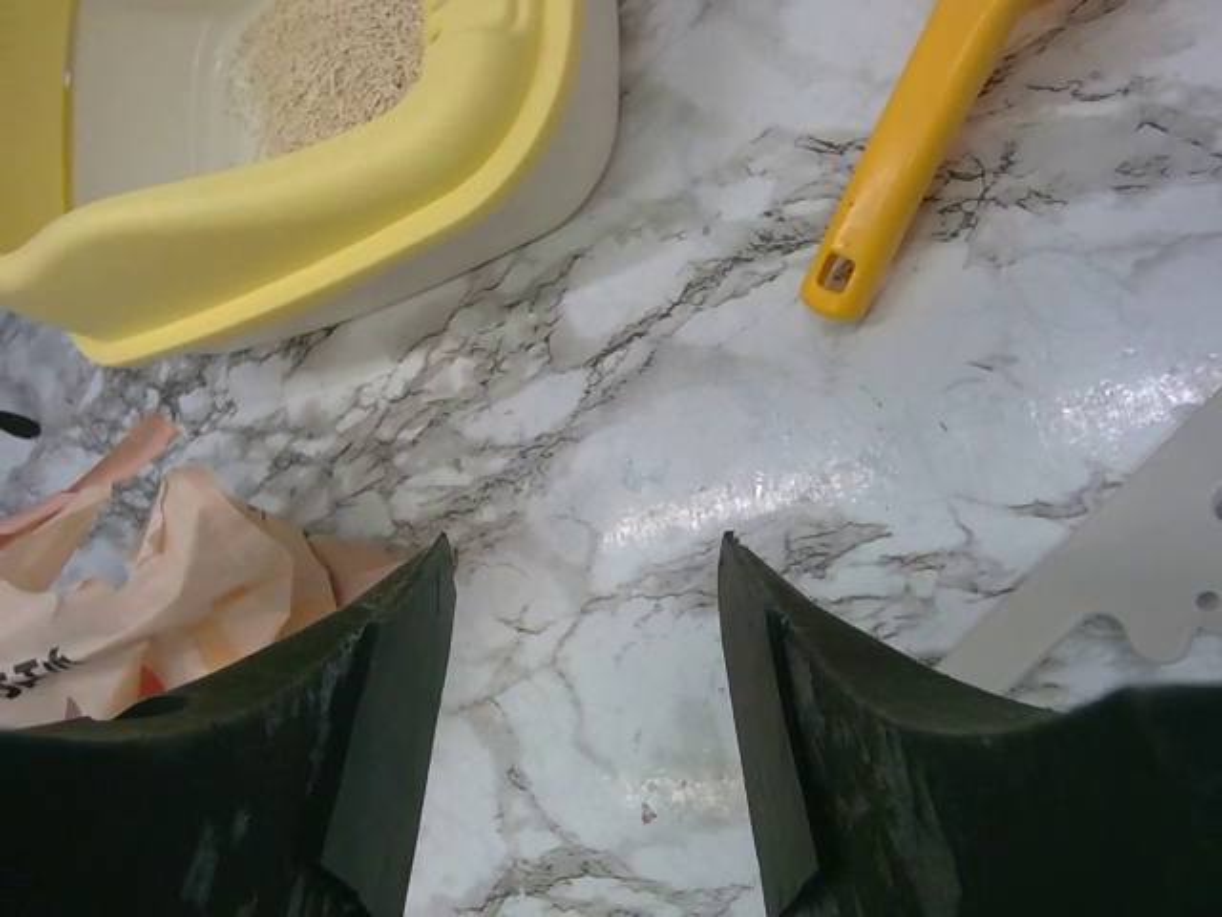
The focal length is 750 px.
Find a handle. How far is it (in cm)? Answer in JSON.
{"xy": [957, 56], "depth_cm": 22.8}
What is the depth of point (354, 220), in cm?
28.4
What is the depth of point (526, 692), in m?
0.347
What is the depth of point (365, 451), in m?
0.412
